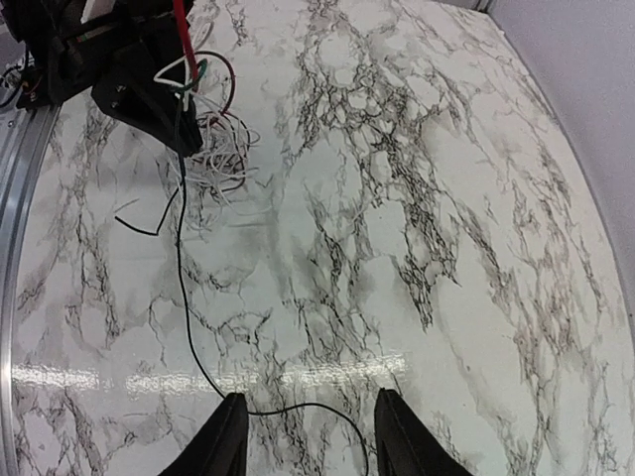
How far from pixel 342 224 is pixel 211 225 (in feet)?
0.381

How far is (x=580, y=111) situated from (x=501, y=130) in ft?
0.592

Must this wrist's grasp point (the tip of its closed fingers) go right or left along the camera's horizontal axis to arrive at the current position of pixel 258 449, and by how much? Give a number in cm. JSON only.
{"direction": "left", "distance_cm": 4.0}

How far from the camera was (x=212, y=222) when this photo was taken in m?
0.293

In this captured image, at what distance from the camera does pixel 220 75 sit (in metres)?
0.364

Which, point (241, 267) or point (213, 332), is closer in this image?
point (213, 332)

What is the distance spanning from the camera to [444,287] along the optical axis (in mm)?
294

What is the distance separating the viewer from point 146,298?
26.0cm

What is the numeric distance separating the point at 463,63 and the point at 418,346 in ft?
1.345

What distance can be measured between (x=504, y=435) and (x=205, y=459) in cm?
30.6

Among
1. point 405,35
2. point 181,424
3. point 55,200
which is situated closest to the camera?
point 181,424

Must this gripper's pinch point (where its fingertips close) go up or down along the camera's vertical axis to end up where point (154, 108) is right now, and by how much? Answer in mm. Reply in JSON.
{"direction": "up", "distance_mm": 127}

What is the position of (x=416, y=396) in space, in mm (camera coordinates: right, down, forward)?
(89, 133, 254)

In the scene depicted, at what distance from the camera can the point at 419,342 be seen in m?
0.272

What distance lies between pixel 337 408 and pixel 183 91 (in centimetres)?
25.0

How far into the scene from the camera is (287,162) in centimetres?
32.5

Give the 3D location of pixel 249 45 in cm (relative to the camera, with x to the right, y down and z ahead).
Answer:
(-7.7, -24.5, 39.1)

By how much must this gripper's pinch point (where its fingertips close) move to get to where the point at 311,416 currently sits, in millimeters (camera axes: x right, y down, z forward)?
(0, 89, 147)

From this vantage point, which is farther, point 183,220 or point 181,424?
point 183,220

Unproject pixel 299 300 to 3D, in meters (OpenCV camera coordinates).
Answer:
(-0.008, 0.053, 0.275)

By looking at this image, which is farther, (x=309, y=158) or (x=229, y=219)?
(x=309, y=158)

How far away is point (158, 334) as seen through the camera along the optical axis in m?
0.251

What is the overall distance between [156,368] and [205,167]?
0.188 m

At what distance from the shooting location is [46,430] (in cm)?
20.1

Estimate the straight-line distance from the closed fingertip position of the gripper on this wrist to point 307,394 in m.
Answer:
0.169

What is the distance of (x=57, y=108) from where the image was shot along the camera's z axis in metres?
0.327

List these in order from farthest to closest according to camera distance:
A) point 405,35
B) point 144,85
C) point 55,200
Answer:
point 405,35 > point 55,200 > point 144,85
